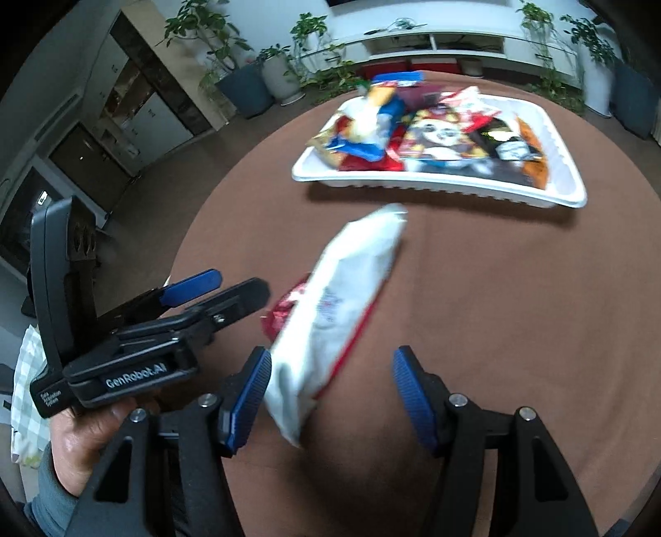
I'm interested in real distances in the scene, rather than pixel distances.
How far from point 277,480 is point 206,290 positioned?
0.144 m

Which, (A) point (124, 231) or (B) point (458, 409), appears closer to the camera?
(B) point (458, 409)

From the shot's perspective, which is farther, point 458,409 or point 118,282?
point 118,282

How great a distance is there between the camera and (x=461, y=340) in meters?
0.145

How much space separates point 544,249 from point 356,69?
6.672 ft

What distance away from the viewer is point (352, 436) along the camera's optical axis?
0.141 m

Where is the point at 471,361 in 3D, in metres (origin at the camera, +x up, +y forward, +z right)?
(-0.047, 0.136, 0.087)

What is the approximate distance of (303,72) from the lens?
1.486m

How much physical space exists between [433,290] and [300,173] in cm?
16.9

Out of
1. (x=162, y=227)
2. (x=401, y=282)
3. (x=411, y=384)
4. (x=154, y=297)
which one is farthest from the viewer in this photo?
(x=162, y=227)

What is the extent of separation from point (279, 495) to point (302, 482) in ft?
0.077

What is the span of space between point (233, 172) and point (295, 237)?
8.77 inches

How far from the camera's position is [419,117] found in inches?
7.54

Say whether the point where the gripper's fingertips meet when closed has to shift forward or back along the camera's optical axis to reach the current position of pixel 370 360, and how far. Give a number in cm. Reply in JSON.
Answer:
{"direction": "forward", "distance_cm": 3.3}

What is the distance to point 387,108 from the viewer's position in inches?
7.75

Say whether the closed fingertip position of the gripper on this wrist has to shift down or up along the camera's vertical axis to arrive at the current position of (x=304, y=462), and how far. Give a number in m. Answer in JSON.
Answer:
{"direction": "down", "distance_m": 0.082}

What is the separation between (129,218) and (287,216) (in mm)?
3242

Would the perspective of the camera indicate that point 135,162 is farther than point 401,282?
Yes

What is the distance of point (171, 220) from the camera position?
5.401 ft

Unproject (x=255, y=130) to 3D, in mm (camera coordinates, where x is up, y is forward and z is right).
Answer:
(1284, 1758, -624)

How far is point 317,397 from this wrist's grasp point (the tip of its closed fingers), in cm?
5.0

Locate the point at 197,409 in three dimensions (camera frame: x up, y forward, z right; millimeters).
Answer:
(-40, 66, -43)

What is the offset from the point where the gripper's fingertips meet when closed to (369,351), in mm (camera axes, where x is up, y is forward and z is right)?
(-7, 35, 25)

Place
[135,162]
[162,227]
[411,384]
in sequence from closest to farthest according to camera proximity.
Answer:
[411,384]
[162,227]
[135,162]

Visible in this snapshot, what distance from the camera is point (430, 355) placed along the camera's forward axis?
149 millimetres

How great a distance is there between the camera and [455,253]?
0.172 meters

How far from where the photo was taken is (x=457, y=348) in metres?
0.144
